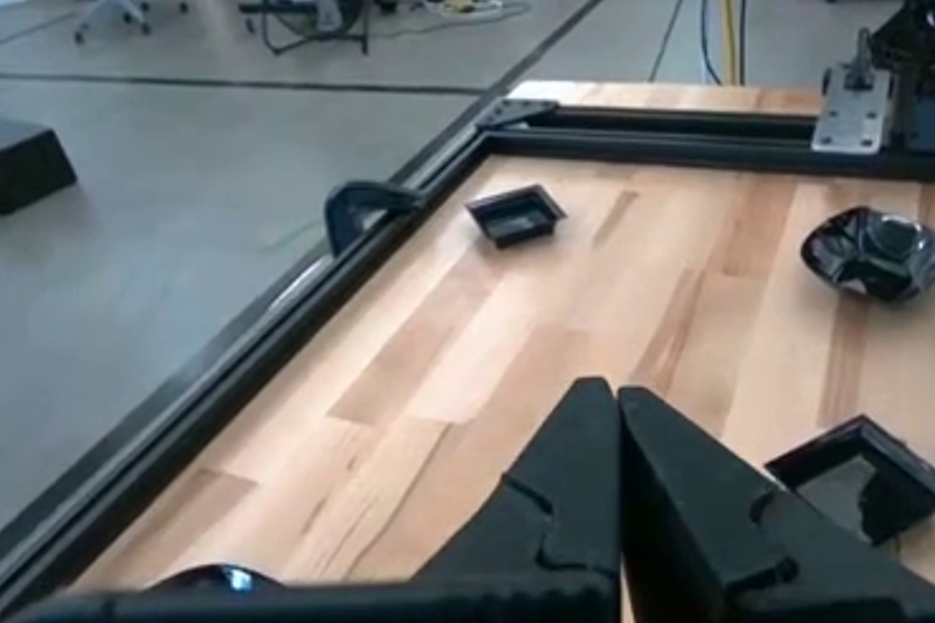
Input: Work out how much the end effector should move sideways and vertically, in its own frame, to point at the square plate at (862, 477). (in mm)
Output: right 133 millimeters and down 159 millimeters
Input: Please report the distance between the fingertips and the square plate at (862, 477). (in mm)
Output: 306 millimeters
